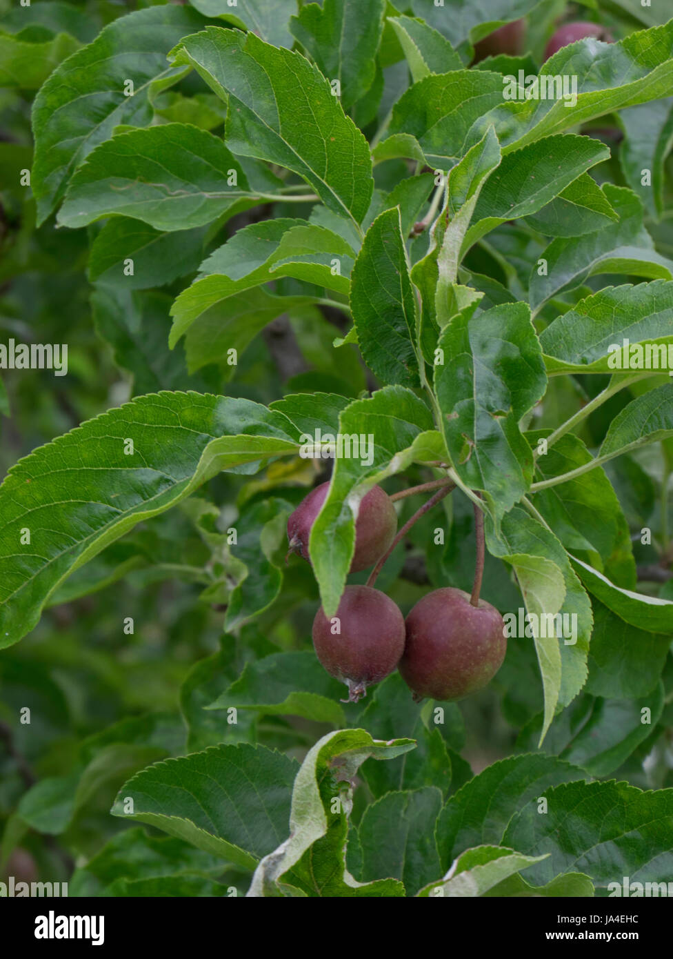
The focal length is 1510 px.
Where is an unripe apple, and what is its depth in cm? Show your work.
Pixel: (360, 639)
Edge pixels: (348, 700), (372, 587)
Apparent size = sqrt((372 - 348)**2 + (700 - 587)**2) = 116 px
Actual size ~ 3.0 cm
Depth = focal length * actual size / apparent size = 1510 * 3.0 / 116 = 39.1 cm
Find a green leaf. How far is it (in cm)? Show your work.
Pixel: (569, 612)
Edge pixels: (518, 506), (574, 698)
Apparent size = sqrt((574 - 518)**2 + (698 - 506)**2) = 200 px
Actual size ~ 5.0 cm
Depth = focal length * actual size / apparent size = 1510 * 5.0 / 200 = 37.8 cm
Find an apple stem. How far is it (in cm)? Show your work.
Pixel: (410, 523)
Edge pixels: (366, 584), (449, 479)
Apparent size = sqrt((449 - 366)**2 + (584 - 479)**2) = 134 px
Actual size ~ 3.6 cm
Depth = focal length * actual size / apparent size = 1510 * 3.6 / 134 = 40.6 cm
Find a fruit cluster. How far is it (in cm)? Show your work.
Pixel: (380, 626)
Edge pixels: (292, 515), (476, 690)
Apparent size = sqrt((476 - 292)**2 + (690 - 515)**2) = 254 px
Actual size ~ 6.6 cm
Depth = focal length * actual size / apparent size = 1510 * 6.6 / 254 = 39.2 cm
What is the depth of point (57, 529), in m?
0.378
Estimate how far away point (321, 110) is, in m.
0.406
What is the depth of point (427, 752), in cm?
46.7
